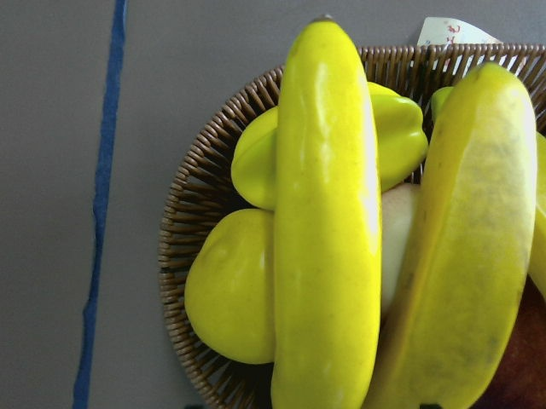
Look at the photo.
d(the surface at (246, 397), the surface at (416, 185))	0.144 m.
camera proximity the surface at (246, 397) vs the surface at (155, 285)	The surface at (246, 397).
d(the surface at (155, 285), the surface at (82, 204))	0.072 m.
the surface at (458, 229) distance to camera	0.146 m.
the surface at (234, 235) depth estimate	0.187 m.
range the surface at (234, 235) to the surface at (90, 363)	0.146 m.
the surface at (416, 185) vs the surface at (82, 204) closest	The surface at (416, 185).
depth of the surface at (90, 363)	0.251 m.
